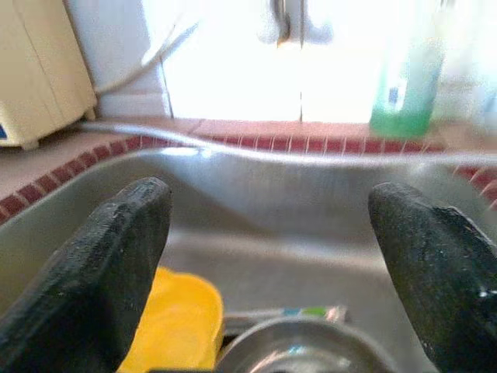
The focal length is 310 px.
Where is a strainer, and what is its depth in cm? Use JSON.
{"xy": [295, 350], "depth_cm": 29.1}
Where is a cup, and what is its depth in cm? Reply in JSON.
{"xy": [175, 327], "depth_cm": 27.9}
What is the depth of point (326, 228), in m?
0.365
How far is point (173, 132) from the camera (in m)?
0.384
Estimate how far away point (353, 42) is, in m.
0.357
